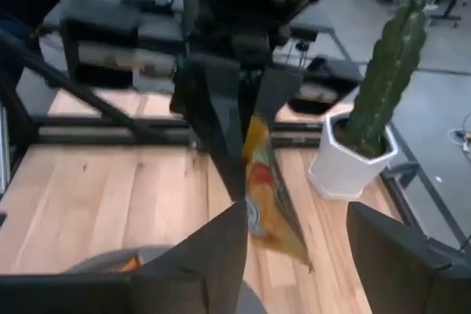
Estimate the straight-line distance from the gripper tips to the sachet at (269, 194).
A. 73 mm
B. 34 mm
B
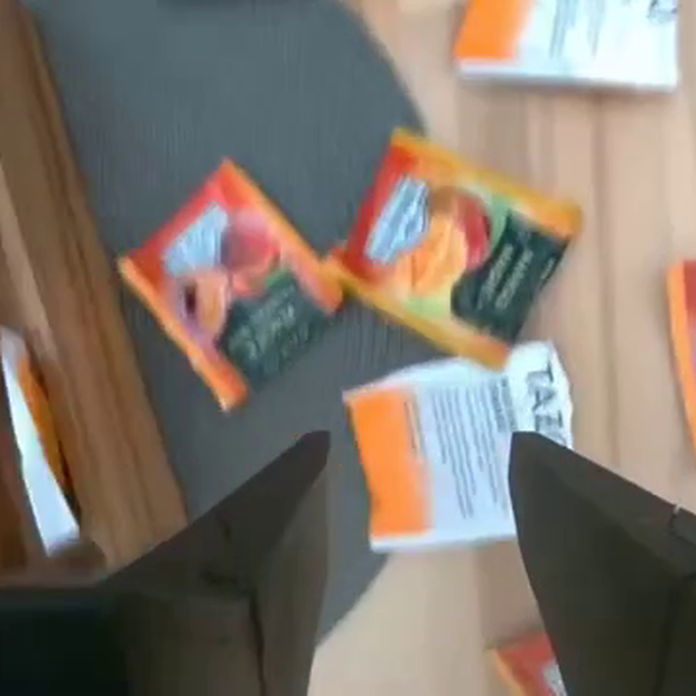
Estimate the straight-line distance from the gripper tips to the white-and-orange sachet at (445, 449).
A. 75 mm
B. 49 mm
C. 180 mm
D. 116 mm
D
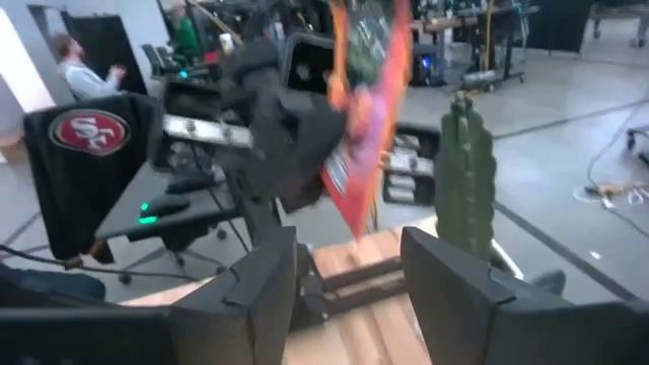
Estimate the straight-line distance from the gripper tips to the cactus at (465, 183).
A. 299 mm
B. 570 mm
A
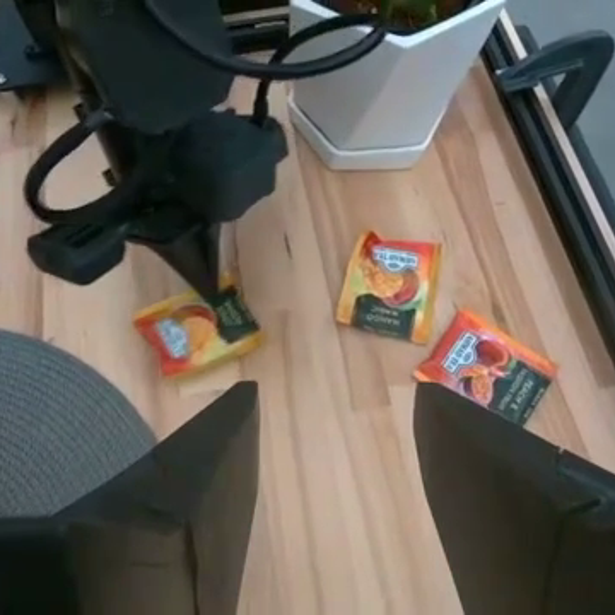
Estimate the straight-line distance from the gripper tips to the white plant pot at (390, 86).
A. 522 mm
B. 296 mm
B
